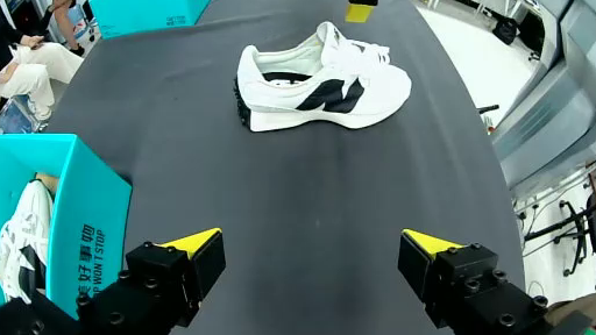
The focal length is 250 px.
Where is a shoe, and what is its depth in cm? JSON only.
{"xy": [321, 80], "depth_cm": 31.7}
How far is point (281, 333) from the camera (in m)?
0.22
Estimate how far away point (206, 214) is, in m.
0.29
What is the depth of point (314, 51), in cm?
33.7
